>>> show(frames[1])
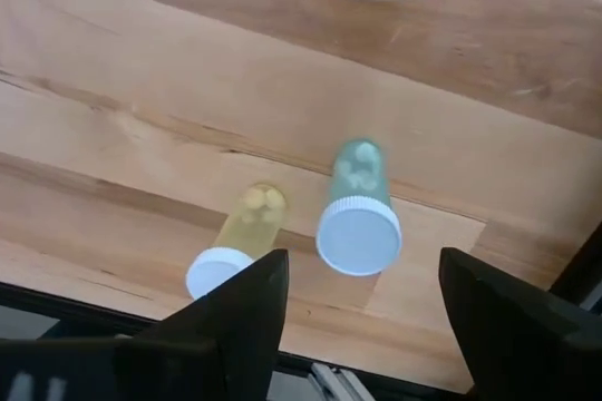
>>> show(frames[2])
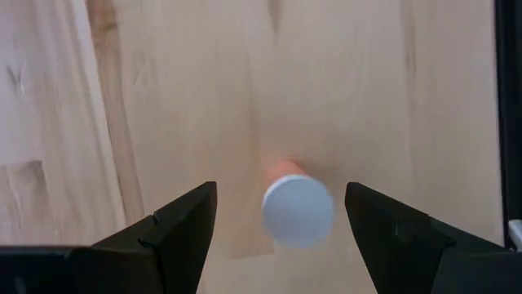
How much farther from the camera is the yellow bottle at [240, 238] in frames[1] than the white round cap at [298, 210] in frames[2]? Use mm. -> 41 mm
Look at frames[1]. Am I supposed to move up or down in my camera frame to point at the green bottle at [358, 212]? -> up
